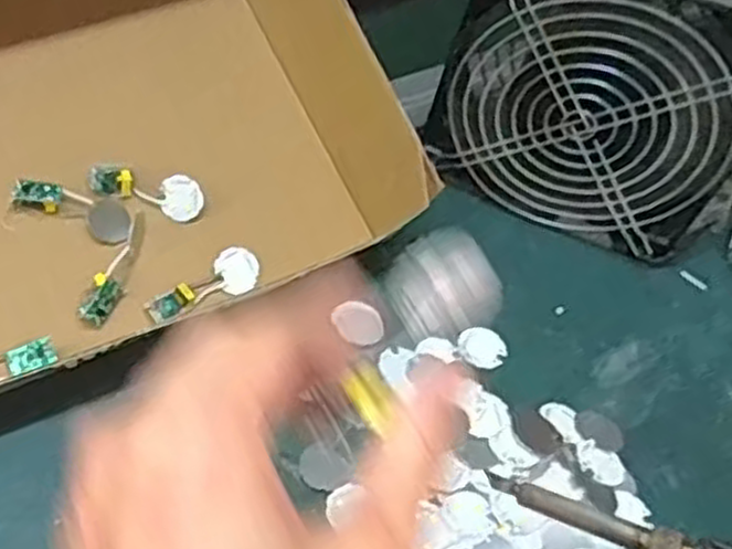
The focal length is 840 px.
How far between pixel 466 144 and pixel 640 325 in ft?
0.447

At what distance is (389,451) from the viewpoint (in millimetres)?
189

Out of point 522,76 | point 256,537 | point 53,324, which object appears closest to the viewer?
point 256,537

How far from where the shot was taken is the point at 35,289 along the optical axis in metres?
0.402

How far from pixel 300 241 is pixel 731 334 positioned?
23.5 centimetres

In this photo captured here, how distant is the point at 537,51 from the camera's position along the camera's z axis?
444mm

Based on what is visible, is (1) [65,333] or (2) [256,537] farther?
(1) [65,333]

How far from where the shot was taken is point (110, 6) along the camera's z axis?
519mm

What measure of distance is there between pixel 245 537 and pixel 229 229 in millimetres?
310

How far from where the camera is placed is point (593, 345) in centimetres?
47.6

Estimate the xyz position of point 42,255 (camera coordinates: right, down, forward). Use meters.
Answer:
(-0.167, -0.010, 0.409)

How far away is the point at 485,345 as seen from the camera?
45.6cm

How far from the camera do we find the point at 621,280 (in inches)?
19.81

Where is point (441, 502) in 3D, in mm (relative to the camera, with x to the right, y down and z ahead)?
(32, 104, 389)

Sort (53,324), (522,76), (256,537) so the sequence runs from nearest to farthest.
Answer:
(256,537), (53,324), (522,76)

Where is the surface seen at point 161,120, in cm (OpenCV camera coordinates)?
(-11.7, -8.6, 46.4)

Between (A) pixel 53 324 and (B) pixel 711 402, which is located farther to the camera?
(B) pixel 711 402

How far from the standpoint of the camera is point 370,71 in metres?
0.461

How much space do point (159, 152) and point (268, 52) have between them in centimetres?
9.8

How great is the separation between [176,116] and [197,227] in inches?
2.72

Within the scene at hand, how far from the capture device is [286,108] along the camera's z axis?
1.630 ft

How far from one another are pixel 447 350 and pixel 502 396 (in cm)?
3.7
